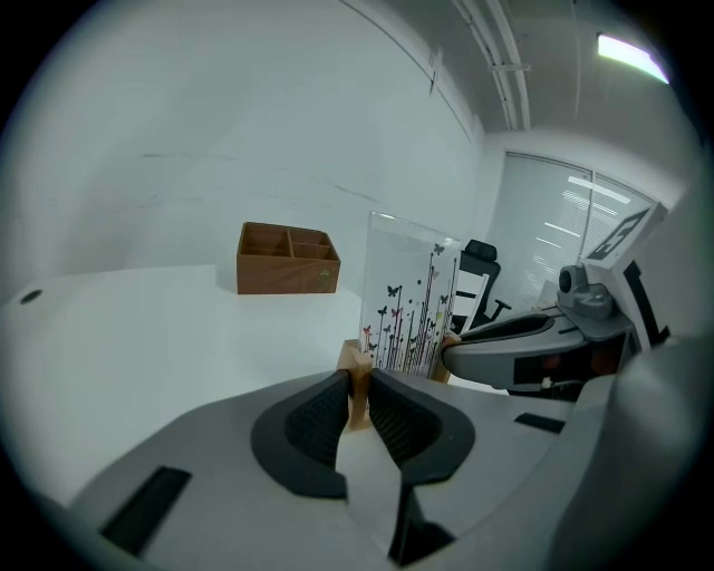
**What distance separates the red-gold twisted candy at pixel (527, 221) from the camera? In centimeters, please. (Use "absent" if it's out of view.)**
absent

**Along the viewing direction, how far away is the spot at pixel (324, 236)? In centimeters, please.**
approx. 39 centimetres

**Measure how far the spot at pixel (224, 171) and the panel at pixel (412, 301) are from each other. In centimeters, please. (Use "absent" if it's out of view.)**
approx. 67 centimetres

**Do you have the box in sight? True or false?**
true

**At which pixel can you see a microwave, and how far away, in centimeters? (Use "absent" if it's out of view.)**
absent

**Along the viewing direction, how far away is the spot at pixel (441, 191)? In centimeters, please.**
approx. 116 centimetres

